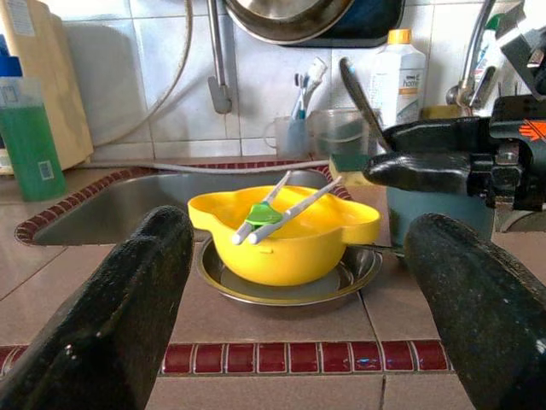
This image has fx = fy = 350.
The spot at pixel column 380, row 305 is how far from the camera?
The spot at pixel column 380, row 305 sits about 254 millimetres away.
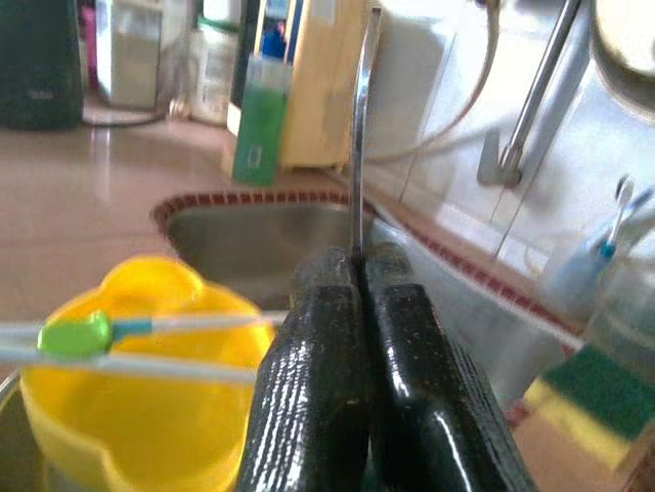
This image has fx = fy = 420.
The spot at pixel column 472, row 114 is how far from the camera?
The spot at pixel column 472, row 114 sits about 591 millimetres away.
